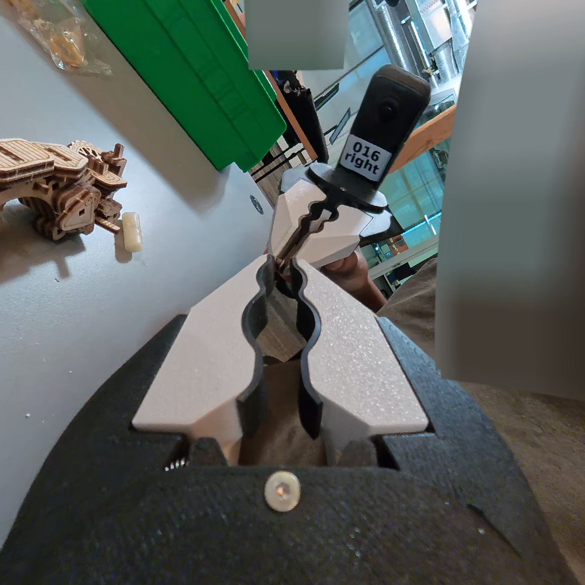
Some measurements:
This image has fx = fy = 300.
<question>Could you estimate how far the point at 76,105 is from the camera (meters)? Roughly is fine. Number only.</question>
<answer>0.19</answer>
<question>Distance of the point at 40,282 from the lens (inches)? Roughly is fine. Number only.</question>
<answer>5</answer>
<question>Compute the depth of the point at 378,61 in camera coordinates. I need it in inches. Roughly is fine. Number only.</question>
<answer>192</answer>
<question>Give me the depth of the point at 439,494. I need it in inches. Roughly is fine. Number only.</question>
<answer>2</answer>
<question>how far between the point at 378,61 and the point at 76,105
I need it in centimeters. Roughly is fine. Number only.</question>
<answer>616</answer>
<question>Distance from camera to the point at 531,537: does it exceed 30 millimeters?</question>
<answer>Yes</answer>
